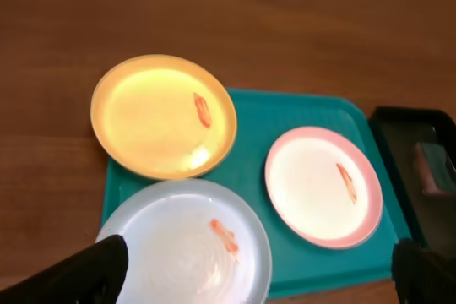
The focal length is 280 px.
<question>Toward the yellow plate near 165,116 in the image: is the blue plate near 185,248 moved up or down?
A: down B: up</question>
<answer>B: up</answer>
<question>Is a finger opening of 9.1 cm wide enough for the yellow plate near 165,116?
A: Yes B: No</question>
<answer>B: No</answer>
